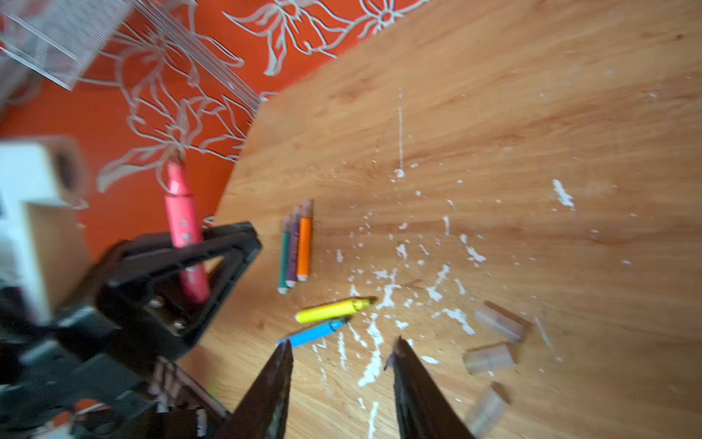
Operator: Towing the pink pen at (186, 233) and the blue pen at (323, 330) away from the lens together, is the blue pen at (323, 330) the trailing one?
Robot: No
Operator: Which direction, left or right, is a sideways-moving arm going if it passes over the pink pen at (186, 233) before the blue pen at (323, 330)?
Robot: Right
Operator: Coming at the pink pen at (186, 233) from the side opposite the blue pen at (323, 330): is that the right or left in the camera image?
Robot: Left
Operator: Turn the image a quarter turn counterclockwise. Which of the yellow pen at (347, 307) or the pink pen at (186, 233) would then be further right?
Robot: The yellow pen
